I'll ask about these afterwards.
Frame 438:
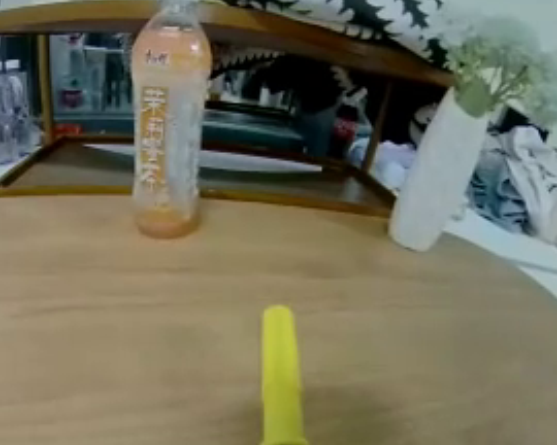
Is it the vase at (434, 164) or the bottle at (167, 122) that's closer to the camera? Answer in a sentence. Of the vase at (434, 164) and the bottle at (167, 122), the lower depth value goes to the bottle.
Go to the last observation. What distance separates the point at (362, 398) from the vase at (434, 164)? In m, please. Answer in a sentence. The real-world distance between the point at (362, 398) and the vase at (434, 164) is approximately 0.289 meters.
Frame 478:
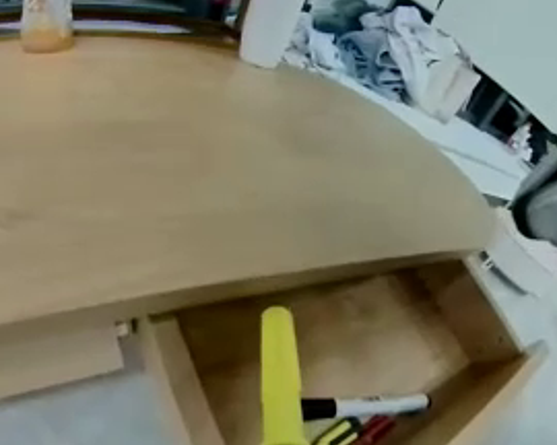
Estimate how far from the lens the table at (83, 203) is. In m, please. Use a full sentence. The distance from the camera to the table at (83, 203) comes out to 0.153 meters.
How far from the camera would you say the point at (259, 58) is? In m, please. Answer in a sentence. The camera is separated from the point at (259, 58) by 0.496 meters.
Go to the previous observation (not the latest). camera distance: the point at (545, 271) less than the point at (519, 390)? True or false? False.
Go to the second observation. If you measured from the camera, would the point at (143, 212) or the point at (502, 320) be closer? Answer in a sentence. Between the point at (143, 212) and the point at (502, 320), the one that comes first in depth is the point at (143, 212).
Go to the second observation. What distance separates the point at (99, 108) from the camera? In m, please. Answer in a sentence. Along the camera's viewing axis, the point at (99, 108) is 0.242 meters out.
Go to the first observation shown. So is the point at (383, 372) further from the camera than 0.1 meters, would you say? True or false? True.
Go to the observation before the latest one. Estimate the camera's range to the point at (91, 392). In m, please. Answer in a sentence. The distance between the lens and the point at (91, 392) is 0.140 meters.
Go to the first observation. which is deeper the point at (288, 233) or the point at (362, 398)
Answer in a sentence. Comparing how far the point at (288, 233) and the point at (362, 398) are from the camera, the farther is the point at (288, 233).
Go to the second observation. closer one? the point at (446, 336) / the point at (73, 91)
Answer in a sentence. Depth-wise, of the point at (446, 336) and the point at (73, 91), the nearer is the point at (73, 91).
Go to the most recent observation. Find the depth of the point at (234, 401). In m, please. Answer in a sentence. The distance between the lens and the point at (234, 401) is 0.194 meters.
